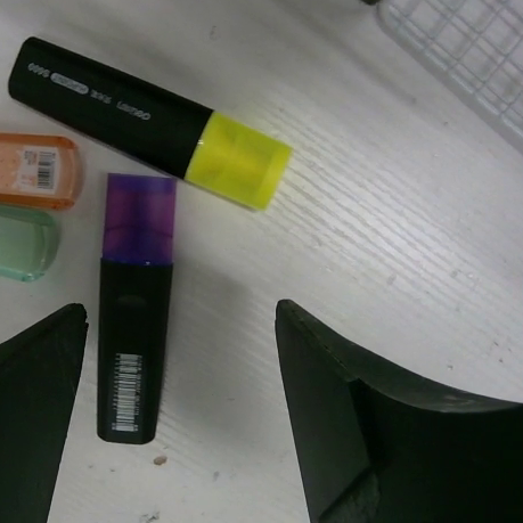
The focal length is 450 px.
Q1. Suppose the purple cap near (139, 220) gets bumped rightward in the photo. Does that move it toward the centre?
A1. yes

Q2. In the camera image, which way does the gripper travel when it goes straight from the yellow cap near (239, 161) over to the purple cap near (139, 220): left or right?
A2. left

